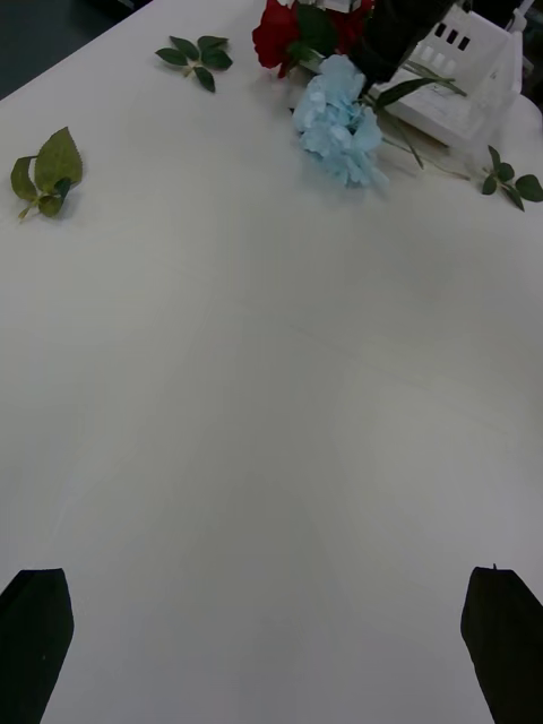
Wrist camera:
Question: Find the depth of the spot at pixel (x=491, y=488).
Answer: 43.4 centimetres.

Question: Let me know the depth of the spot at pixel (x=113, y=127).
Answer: 51.5 centimetres.

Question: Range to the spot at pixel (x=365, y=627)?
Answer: 33.6 centimetres.

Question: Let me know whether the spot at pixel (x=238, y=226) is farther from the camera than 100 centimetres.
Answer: No.

